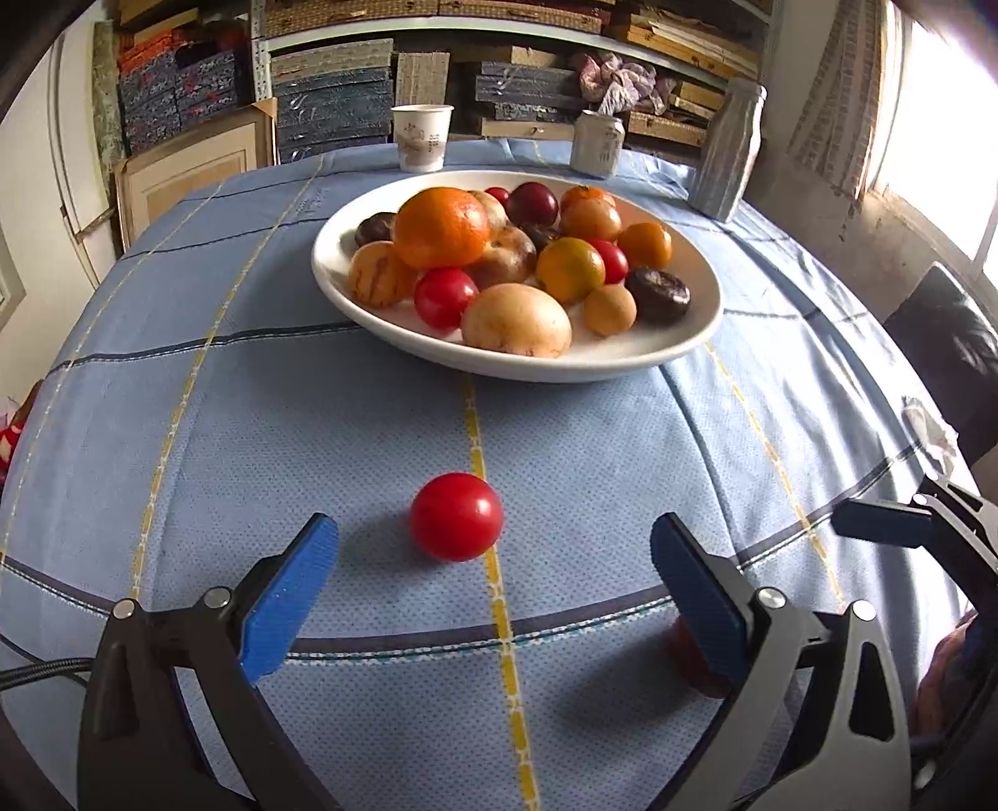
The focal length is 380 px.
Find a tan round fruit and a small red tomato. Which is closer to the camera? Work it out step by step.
Tan round fruit: pixel (608, 310), depth ≈ 18.3 cm
Small red tomato: pixel (455, 516), depth ≈ 11.3 cm
Comparison: 11.3 < 18.3
Closer to the camera: small red tomato
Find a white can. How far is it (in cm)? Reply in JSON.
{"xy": [597, 141], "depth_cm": 38.5}
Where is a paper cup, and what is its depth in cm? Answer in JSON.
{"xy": [421, 128], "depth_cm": 34.1}
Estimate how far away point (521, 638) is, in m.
0.11
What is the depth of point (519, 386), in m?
0.18
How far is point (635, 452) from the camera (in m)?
0.16
